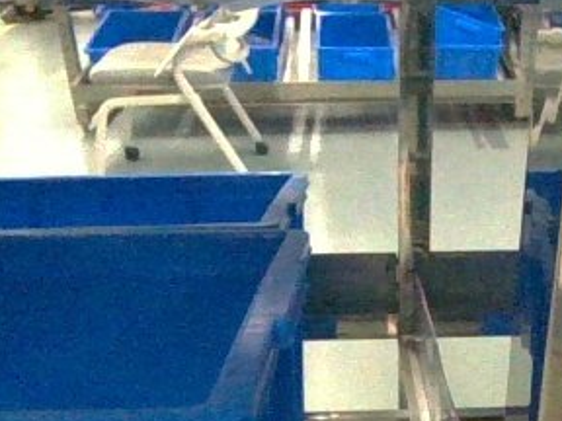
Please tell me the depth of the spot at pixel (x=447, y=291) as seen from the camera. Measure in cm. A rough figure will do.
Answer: about 101 centimeters
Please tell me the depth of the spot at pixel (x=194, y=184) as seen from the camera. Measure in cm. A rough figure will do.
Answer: about 97 centimeters
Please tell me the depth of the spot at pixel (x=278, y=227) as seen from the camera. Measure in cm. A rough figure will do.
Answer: about 65 centimeters
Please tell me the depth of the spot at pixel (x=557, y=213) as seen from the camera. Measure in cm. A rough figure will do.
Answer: about 16 centimeters
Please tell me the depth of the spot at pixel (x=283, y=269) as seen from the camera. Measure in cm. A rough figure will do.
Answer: about 50 centimeters
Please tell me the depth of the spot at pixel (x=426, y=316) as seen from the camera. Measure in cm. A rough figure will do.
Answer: about 81 centimeters
